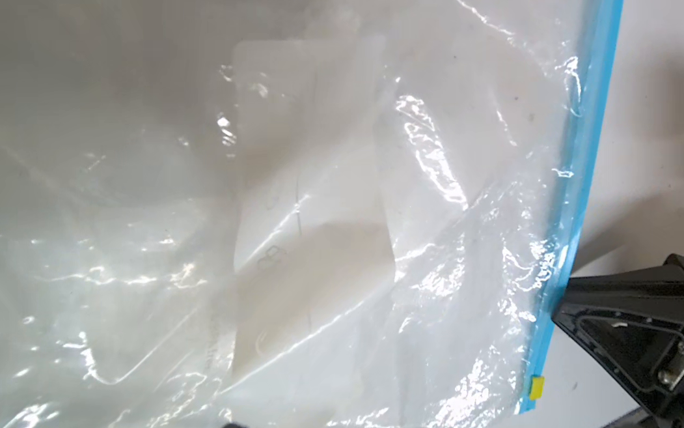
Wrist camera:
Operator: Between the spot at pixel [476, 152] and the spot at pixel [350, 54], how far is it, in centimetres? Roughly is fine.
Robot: 7
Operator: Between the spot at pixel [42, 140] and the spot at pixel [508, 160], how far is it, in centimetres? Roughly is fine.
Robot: 17
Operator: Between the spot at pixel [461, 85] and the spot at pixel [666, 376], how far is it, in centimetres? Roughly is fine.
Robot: 18
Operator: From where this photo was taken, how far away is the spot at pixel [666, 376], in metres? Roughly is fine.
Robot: 0.20
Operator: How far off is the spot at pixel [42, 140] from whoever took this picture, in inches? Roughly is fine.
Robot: 6
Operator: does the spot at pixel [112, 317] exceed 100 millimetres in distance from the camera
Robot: yes
